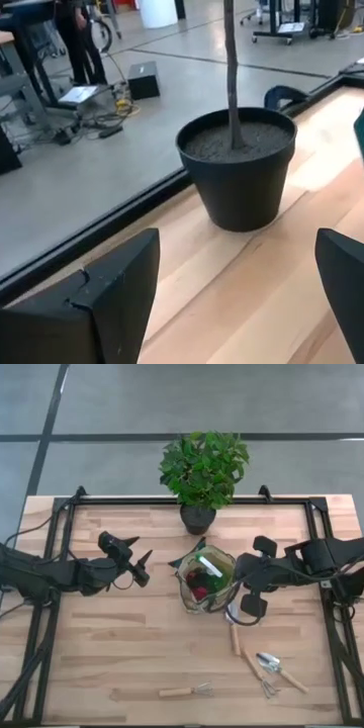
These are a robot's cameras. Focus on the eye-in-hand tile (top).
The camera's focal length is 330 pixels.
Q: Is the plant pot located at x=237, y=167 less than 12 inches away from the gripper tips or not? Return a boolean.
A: True
